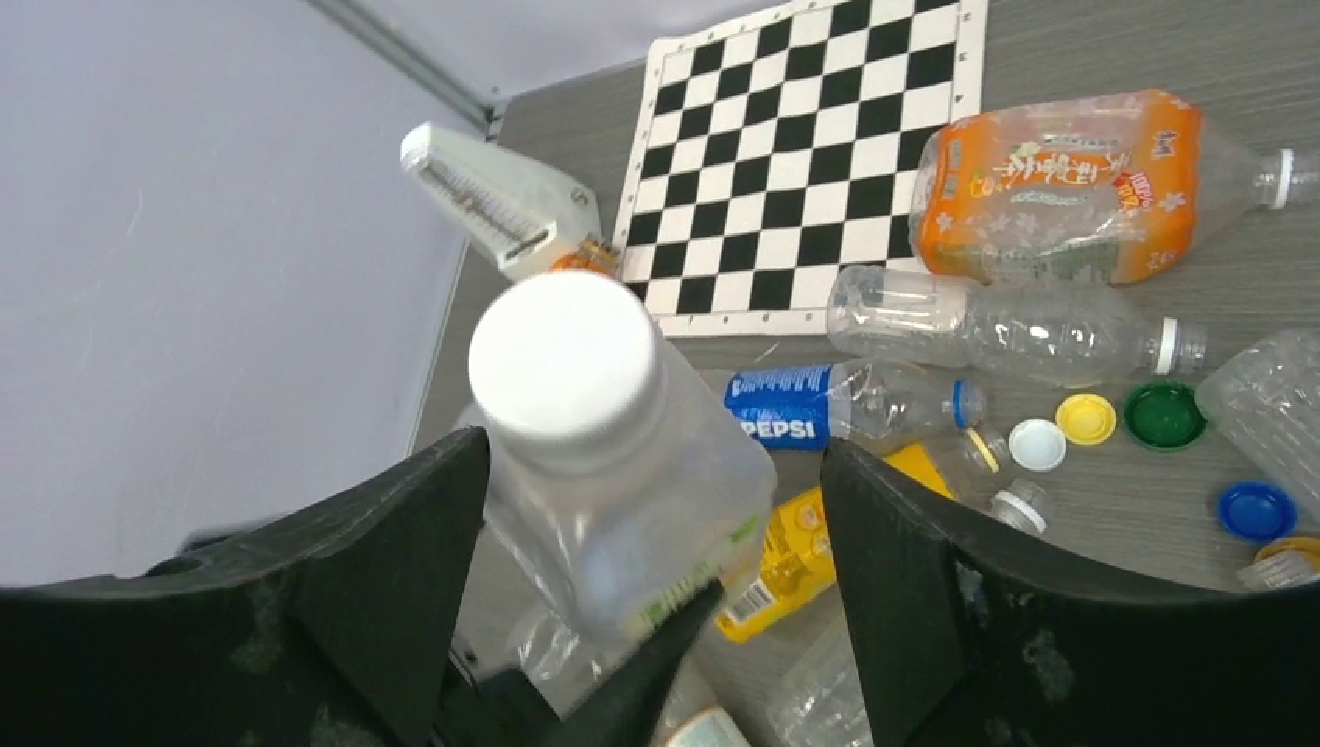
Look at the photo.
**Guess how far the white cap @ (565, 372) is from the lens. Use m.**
Depth: 0.137 metres.

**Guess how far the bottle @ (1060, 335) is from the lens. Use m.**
Depth: 0.378 metres.

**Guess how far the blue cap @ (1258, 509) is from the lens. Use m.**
Depth: 0.345 metres.

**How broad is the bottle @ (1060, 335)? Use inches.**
My estimate is 2.1 inches.

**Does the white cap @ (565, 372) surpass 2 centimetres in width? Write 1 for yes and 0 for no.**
1

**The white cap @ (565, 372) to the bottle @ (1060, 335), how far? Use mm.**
Close to 344 millimetres.

